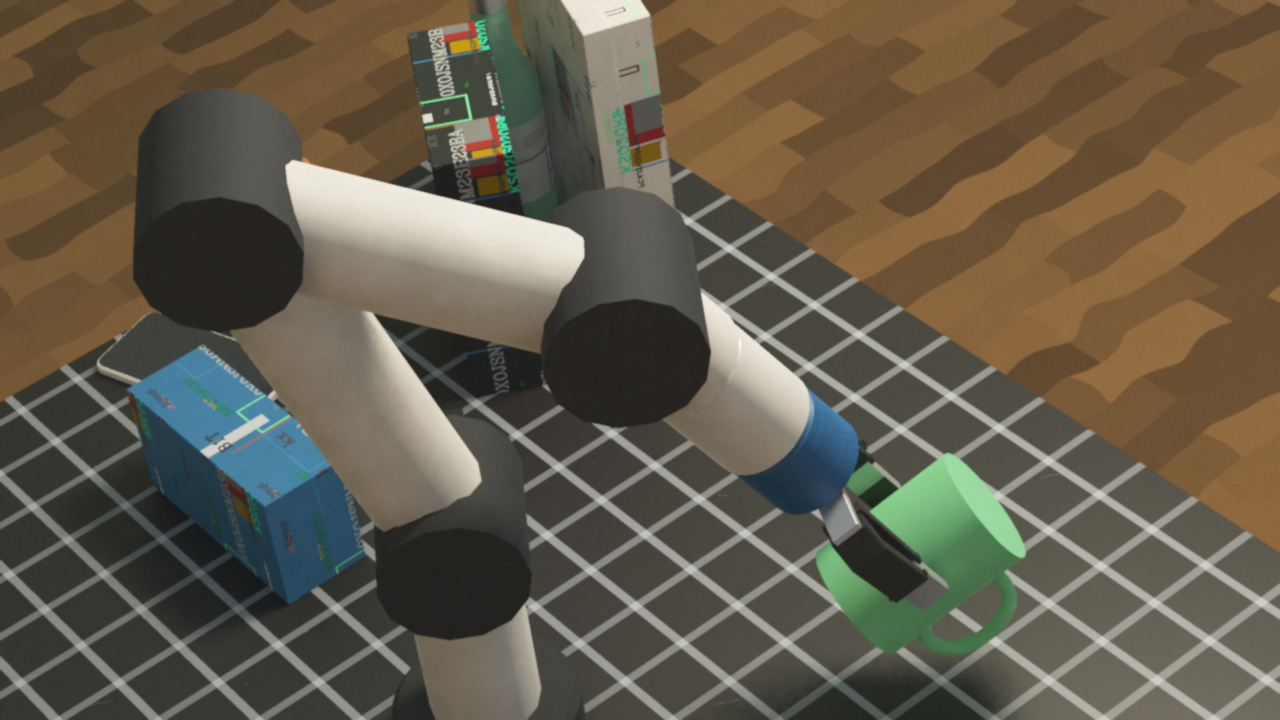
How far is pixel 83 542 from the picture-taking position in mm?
2307

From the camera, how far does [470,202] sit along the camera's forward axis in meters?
2.261

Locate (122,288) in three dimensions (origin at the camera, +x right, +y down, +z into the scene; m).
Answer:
(-0.637, -0.088, 3.841)

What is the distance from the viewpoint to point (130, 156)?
159.39 inches

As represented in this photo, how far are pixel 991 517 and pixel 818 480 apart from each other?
6.09 inches

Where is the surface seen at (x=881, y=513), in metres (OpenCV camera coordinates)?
(0.157, 0.100, 2.031)

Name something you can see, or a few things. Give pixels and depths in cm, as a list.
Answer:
- mug [943,542]: 200.2 cm

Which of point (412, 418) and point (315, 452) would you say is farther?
point (315, 452)

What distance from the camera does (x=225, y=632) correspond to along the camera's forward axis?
221.9 centimetres

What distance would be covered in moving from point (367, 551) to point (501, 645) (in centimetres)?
27.1

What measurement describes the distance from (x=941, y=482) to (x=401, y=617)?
35.7 cm

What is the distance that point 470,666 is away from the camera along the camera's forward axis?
6.640 feet

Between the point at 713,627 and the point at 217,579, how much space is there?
0.370 meters

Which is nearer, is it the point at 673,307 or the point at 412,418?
the point at 673,307

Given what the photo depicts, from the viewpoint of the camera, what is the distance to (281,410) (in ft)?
7.362

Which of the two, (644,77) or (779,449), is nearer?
(779,449)

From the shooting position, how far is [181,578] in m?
2.266

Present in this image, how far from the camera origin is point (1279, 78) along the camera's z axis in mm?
3908
